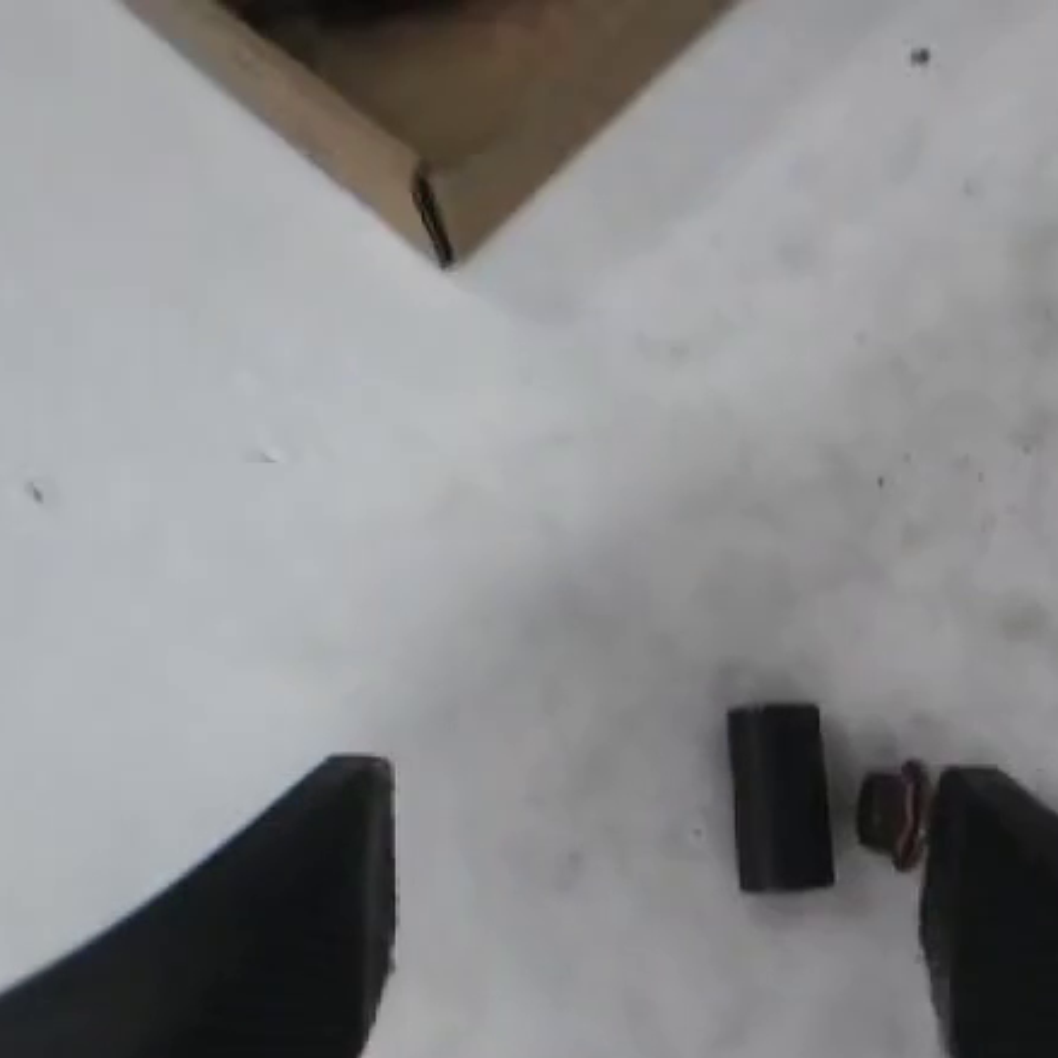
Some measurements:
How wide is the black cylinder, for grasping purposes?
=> 18 millimetres.
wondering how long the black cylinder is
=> 33 millimetres.
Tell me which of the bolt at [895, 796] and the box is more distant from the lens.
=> The box.
